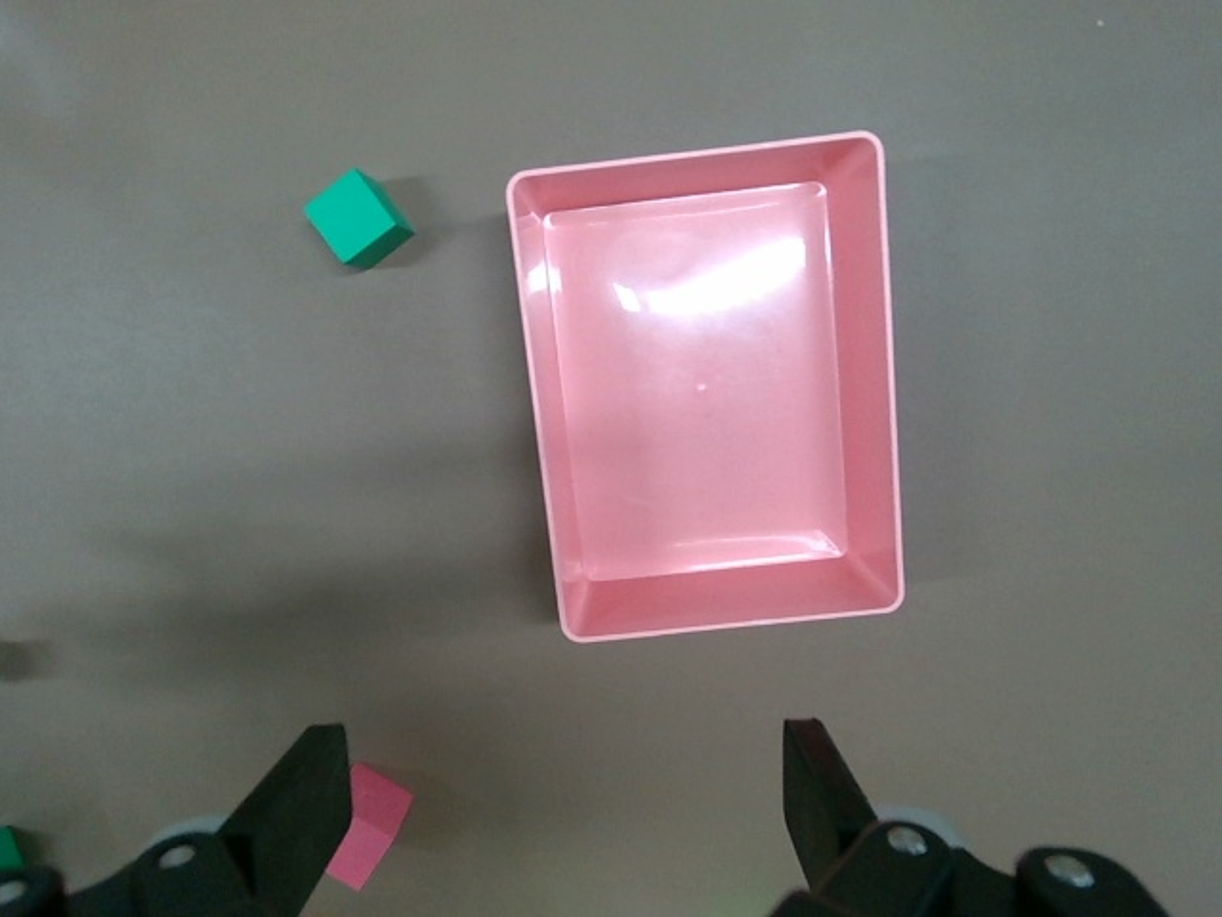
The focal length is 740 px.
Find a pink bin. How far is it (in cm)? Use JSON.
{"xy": [869, 383], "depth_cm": 52.6}
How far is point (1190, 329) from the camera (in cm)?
57.1
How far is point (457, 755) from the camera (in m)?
0.65
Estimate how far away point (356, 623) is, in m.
0.63
